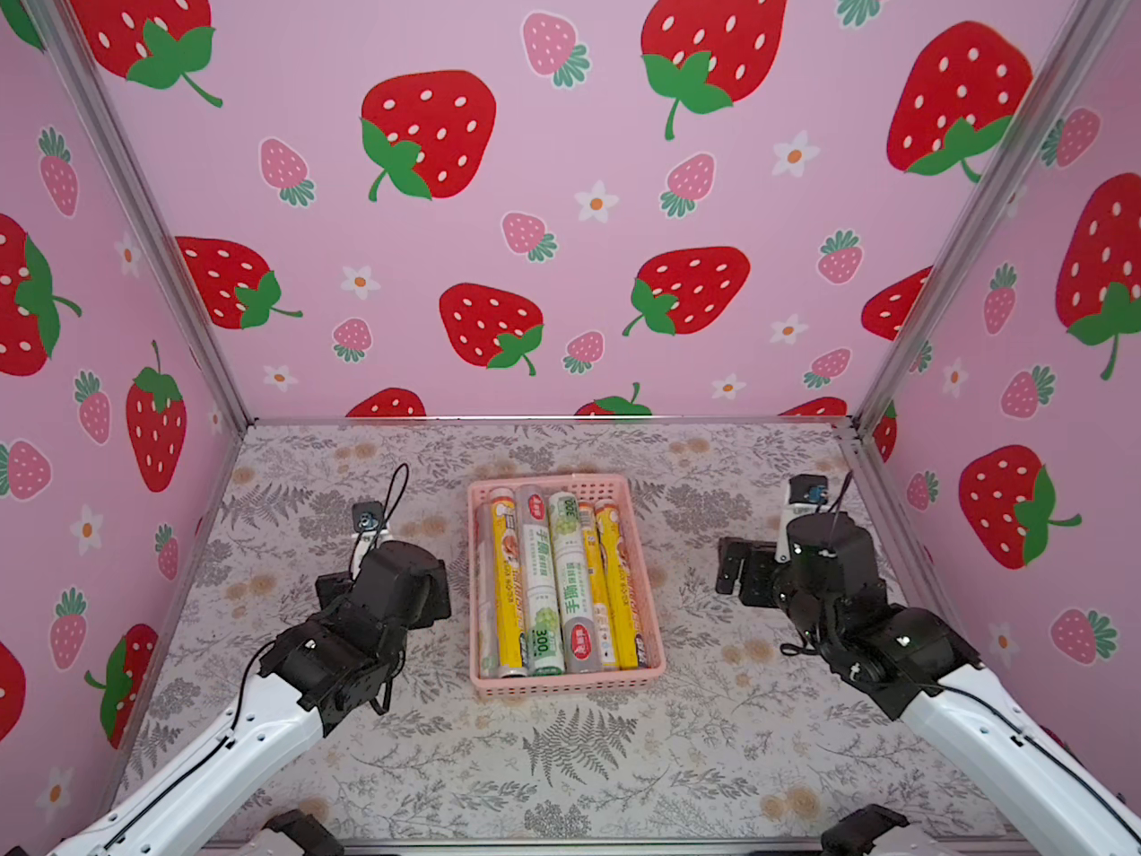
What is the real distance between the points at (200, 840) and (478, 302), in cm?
84.4
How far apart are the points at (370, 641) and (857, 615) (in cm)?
42.3
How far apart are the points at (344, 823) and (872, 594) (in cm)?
65.7
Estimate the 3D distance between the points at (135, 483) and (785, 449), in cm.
107.7
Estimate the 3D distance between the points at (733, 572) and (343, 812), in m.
0.557
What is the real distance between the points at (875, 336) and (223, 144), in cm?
106.7
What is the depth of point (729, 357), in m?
1.175
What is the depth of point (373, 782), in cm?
83.6
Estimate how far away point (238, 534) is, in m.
1.078
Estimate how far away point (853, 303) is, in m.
1.083
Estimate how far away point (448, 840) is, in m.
0.796
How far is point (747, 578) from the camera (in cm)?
69.3
